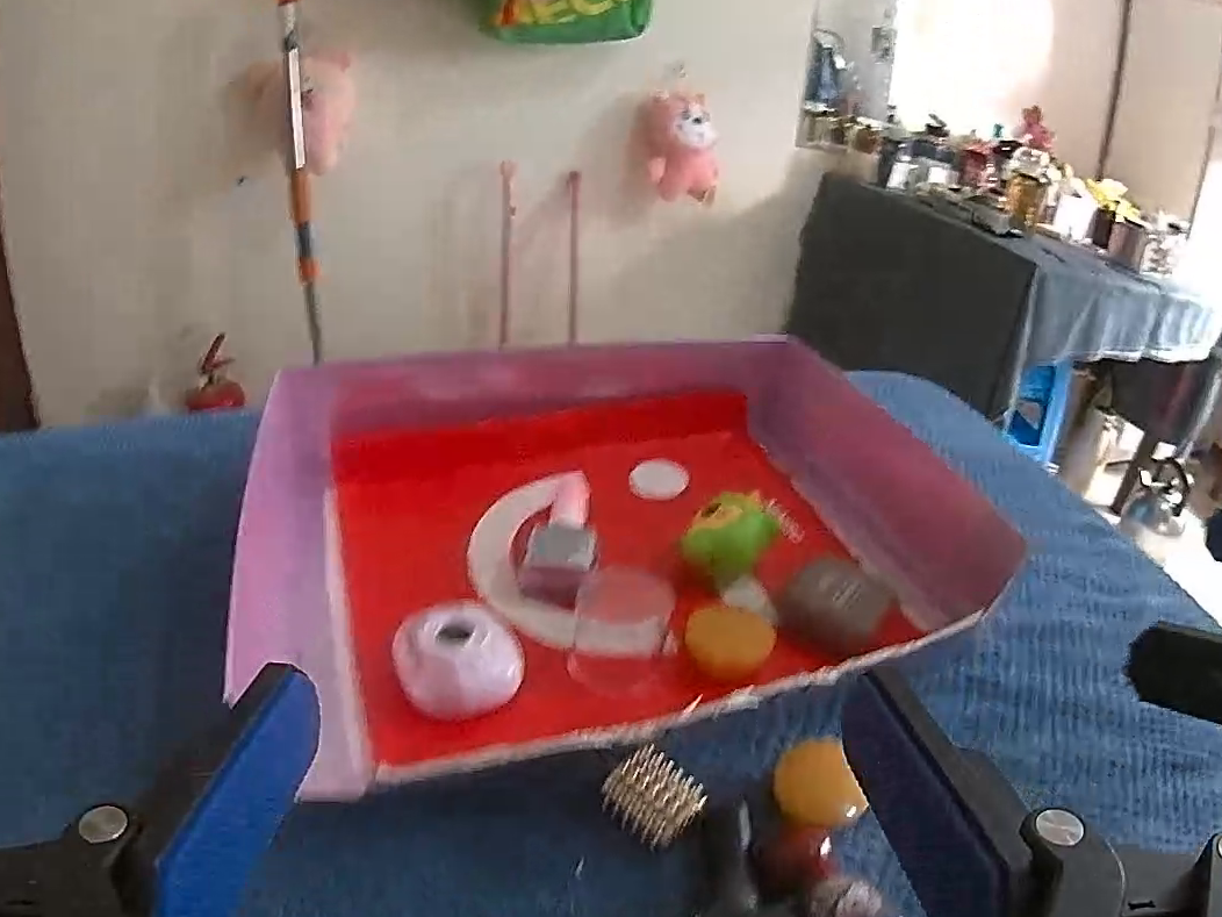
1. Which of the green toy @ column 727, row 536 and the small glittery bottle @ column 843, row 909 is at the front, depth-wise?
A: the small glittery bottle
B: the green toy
A
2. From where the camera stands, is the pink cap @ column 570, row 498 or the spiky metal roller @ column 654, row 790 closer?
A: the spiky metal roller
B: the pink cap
A
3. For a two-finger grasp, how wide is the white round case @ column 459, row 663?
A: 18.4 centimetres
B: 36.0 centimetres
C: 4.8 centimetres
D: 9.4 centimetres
C
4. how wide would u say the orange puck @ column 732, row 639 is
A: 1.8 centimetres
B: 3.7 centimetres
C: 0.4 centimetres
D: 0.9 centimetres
B
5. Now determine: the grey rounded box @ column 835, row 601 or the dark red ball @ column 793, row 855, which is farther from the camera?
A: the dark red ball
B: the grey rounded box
B
